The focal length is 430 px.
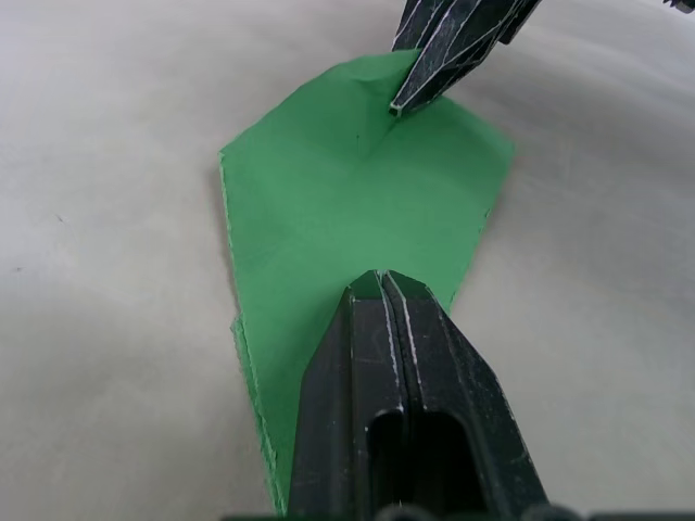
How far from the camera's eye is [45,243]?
0.307ft

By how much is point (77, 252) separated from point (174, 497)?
2.24 inches

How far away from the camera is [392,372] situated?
0.06 metres

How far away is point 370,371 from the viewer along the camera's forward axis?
6.3 centimetres

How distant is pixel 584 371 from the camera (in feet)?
0.32

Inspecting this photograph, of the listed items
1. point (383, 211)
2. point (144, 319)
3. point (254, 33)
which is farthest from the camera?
point (254, 33)

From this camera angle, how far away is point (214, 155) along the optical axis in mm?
114

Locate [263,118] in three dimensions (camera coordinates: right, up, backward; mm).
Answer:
(-24, 40, -121)

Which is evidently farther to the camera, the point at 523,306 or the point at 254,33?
the point at 254,33

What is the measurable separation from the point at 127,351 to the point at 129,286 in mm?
15

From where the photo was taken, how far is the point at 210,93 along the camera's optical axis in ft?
0.44

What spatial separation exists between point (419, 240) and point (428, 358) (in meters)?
0.05

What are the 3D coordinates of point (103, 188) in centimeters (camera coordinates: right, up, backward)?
(-6.1, 1.8, -10.6)

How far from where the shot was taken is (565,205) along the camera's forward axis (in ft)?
0.45

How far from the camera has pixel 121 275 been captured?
0.09 metres

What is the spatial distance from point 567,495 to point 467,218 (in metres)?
0.07

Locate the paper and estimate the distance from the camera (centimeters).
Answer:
[349,206], 11.4 centimeters

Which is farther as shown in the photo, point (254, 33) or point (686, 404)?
point (254, 33)
